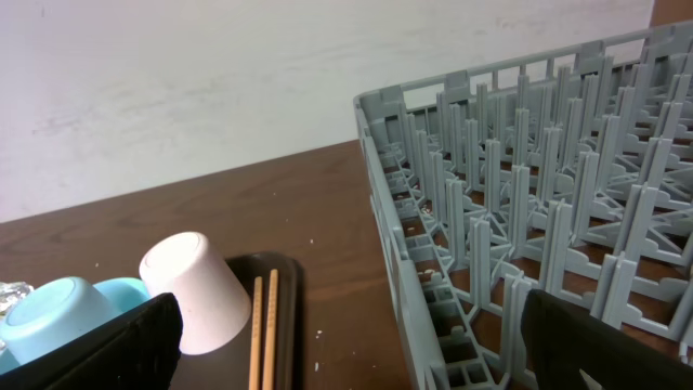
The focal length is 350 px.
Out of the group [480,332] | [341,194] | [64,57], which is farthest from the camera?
[64,57]

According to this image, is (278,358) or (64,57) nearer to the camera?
(278,358)

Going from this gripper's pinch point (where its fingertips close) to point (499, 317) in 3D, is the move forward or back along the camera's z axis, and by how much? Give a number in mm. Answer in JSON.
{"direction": "forward", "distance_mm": 169}

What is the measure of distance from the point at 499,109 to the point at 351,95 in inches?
9.61

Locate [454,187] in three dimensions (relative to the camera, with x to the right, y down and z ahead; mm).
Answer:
(86, -4, 272)

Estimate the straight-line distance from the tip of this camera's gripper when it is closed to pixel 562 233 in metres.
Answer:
0.195

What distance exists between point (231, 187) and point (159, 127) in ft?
0.526

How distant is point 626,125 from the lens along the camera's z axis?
1.136ft

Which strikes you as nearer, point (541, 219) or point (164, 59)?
point (541, 219)

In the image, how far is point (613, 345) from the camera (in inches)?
2.58

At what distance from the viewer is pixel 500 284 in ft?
0.960

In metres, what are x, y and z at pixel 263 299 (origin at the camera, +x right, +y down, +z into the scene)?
(-0.075, 0.100, 0.331)

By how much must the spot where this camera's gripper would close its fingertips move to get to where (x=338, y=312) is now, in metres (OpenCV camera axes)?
(-0.004, 0.069, 0.211)

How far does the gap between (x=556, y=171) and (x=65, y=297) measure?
1.456 feet

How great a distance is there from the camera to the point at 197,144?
59.8 cm

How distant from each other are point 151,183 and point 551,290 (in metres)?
0.626

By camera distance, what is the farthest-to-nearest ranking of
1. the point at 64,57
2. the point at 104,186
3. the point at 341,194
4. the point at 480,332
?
1. the point at 104,186
2. the point at 64,57
3. the point at 341,194
4. the point at 480,332

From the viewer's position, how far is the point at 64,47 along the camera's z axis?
50.5 cm

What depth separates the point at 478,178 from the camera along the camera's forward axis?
398mm

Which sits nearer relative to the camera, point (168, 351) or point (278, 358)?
point (168, 351)

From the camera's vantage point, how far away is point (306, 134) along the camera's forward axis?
609 millimetres

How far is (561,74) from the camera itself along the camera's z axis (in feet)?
1.308

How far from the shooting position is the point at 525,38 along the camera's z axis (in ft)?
1.847

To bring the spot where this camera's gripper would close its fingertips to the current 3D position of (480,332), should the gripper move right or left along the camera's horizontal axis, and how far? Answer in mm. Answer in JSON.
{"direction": "right", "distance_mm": 101}

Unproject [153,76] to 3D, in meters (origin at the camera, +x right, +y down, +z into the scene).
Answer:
(-0.293, -0.180, 0.536)

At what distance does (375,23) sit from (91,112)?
0.467m

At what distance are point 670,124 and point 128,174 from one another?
72.8 cm
